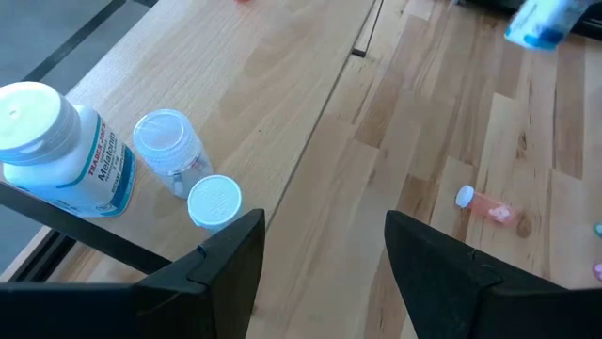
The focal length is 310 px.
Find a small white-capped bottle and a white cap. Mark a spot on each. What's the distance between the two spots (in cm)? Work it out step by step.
Small white-capped bottle: pixel (66, 156), depth ≈ 15.1 cm
White cap: pixel (216, 196), depth ≈ 14.9 cm
Offset in the image plane ≈ 7.9 cm
Depth offset = 15.1 - 14.9 = 0.2 cm
Distance = √(offset in the image plane² + depth offset²) = √(7.9² + 0.2²) = 7.9 cm
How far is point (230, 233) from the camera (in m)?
0.08
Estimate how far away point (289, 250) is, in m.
0.34
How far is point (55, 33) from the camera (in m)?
1.59
